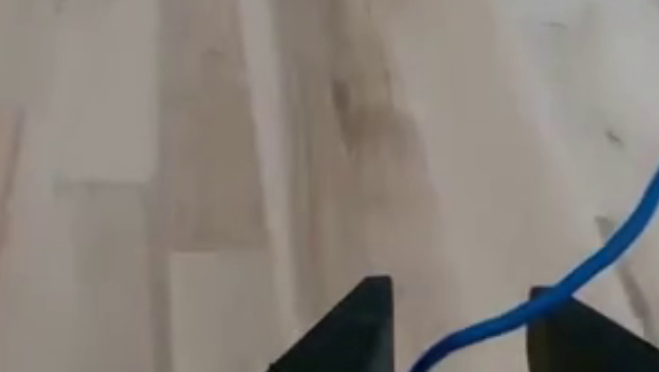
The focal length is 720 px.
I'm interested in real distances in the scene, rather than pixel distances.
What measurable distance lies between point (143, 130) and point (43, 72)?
5.4 cm

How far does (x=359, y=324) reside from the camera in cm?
8.7

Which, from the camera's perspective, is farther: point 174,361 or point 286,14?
point 286,14

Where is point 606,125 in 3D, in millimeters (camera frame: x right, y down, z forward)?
(169, -37, 424)

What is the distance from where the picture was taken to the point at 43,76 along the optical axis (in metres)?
0.342

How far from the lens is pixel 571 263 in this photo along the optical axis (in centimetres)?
35.5

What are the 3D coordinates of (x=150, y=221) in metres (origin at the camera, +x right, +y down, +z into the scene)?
(-0.075, 0.015, 0.312)

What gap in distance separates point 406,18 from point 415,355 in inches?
8.52

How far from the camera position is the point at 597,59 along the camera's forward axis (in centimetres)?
46.2

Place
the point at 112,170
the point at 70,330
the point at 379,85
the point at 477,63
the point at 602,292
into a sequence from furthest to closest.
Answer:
the point at 477,63 → the point at 379,85 → the point at 602,292 → the point at 112,170 → the point at 70,330

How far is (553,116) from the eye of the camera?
41.7cm

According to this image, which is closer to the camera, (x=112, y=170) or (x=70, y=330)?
(x=70, y=330)

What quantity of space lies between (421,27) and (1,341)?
0.926ft

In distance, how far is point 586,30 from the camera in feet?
1.568

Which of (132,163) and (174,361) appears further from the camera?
(132,163)

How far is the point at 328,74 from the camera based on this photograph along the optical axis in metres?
0.390

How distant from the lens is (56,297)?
0.284 m

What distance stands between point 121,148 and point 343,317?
0.260 metres

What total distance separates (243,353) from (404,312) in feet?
0.238

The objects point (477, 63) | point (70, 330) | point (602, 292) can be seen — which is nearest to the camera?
point (70, 330)

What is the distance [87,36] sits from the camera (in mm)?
363

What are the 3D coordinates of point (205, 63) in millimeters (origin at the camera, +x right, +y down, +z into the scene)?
(-61, -62, 372)

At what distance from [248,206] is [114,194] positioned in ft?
0.185
